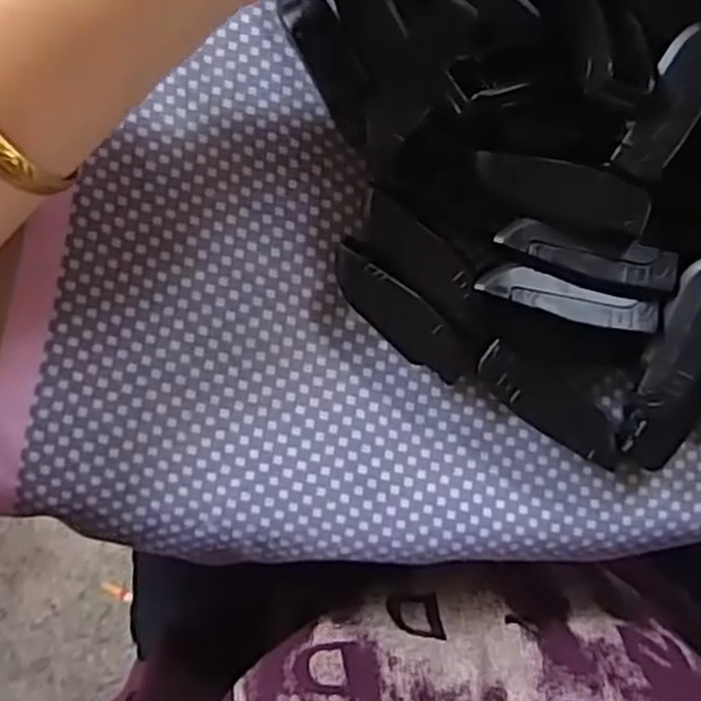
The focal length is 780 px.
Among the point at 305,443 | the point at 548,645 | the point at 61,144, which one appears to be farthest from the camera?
the point at 548,645

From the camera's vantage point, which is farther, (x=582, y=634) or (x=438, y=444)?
(x=582, y=634)

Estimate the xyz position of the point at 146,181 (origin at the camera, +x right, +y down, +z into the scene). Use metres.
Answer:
(-0.066, -0.056, 0.254)

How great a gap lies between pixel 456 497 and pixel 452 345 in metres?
0.053

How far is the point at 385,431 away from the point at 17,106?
0.478 feet

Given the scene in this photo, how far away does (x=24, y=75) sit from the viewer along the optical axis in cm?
18.6

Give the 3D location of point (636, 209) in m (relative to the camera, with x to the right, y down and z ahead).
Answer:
(0.082, -0.041, 0.213)

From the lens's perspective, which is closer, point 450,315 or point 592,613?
point 450,315

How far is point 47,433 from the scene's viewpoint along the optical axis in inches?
10.39

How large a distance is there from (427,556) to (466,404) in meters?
0.051

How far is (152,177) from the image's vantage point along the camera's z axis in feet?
0.834

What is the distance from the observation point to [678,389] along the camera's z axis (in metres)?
0.226

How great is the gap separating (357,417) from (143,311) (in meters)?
0.077

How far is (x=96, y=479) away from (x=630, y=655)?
19.1 cm

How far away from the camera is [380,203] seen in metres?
0.241

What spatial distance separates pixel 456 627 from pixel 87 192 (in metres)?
0.208

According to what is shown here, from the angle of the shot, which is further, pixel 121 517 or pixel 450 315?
pixel 121 517

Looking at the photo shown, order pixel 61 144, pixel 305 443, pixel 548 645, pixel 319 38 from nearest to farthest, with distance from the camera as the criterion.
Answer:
pixel 61 144 → pixel 319 38 → pixel 305 443 → pixel 548 645

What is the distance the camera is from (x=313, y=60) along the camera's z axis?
0.779ft

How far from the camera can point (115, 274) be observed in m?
0.257

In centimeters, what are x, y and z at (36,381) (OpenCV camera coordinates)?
(-9.8, 0.7, 26.3)

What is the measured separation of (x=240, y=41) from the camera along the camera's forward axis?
25.1cm

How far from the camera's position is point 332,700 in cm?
26.6
